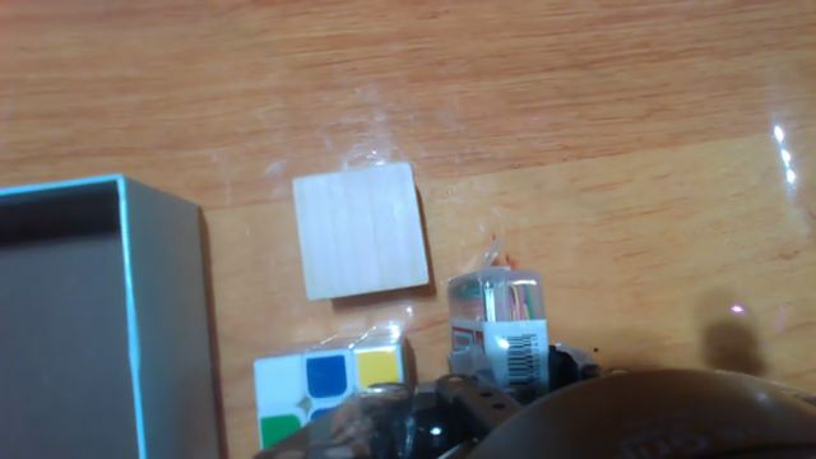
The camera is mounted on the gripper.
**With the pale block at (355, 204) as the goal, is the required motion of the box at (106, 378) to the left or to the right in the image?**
Right.

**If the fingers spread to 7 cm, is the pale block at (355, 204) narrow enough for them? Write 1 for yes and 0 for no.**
1

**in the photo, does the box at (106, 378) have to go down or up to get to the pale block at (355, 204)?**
Up.

